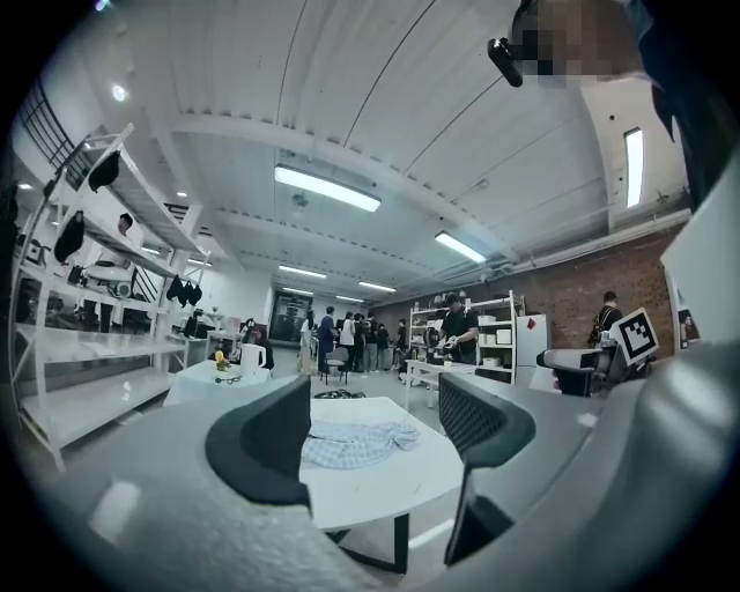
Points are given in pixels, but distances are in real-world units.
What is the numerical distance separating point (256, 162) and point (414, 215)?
2.332m

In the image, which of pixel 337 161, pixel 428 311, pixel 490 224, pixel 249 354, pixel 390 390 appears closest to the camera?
pixel 249 354

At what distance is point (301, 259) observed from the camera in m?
4.540

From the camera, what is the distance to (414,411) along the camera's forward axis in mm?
2247

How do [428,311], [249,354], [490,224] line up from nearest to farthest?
[249,354], [490,224], [428,311]

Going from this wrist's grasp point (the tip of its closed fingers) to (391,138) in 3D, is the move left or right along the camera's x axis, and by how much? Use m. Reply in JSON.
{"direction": "right", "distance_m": 0.168}

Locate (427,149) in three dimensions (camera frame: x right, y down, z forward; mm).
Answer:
(554, -1454, 1476)

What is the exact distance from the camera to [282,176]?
4.874ft

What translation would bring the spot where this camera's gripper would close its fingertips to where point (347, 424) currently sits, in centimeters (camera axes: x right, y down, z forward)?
(-10.3, 43.7, 42.7)

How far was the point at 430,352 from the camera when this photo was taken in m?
2.122

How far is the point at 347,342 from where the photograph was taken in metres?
4.216

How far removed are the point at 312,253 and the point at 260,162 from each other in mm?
2586

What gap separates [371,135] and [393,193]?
0.854 metres

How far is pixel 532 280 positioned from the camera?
2797mm

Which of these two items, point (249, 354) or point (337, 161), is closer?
point (249, 354)

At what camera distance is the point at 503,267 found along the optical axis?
3065 mm

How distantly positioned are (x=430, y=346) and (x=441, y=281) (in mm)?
2755

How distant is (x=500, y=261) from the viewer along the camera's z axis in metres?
3.117

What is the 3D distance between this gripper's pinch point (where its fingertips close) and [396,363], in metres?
5.729

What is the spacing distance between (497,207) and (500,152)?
3.088 ft

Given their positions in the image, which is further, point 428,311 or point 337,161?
point 428,311

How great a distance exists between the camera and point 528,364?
2.161 metres

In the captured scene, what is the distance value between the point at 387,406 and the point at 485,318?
10.831ft

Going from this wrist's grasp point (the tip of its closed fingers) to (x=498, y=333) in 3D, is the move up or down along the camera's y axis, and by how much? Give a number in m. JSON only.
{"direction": "down", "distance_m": 0.762}

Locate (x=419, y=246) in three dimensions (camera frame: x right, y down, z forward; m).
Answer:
(0.930, -0.883, 3.442)

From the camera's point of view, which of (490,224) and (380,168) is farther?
(490,224)

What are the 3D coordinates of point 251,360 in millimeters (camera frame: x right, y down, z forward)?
(-967, 558, 1163)
